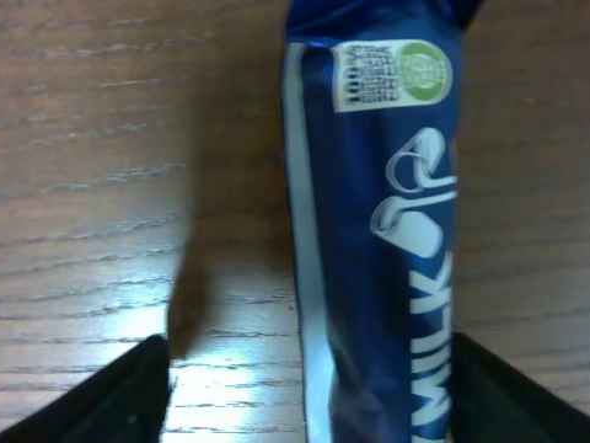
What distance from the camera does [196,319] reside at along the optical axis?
0.338 ft

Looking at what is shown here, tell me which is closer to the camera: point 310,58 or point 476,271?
point 310,58

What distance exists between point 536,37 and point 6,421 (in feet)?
0.545

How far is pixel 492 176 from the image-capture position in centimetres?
9.3

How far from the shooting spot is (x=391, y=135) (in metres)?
0.066

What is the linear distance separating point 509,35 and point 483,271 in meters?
0.055

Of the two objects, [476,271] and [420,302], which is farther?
[476,271]

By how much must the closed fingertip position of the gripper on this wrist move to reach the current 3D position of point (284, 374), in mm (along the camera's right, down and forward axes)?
(-4, 7, 12)

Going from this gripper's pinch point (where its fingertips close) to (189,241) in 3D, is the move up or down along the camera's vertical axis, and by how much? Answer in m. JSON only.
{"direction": "up", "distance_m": 0.029}

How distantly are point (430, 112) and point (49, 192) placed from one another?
0.285 ft

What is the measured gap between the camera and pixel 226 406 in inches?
4.30

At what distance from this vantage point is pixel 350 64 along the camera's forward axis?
6.5 centimetres

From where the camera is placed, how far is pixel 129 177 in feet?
0.309

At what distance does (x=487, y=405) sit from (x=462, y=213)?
0.044 metres

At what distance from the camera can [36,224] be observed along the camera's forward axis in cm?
9.7

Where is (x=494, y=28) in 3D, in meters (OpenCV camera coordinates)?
(0.043, -0.042, 0.085)

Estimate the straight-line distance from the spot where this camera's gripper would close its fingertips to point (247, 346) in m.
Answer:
0.017

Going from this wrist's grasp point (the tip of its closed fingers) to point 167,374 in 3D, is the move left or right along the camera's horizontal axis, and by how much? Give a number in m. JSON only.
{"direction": "left", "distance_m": 0.031}

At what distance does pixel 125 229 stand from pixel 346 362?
60 mm

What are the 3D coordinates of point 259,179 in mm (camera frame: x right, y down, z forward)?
(-8, -10, 94)

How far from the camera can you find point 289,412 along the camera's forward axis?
11.0cm

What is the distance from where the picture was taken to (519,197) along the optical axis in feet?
0.310

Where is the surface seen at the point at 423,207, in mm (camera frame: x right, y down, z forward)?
(22, -2, 67)
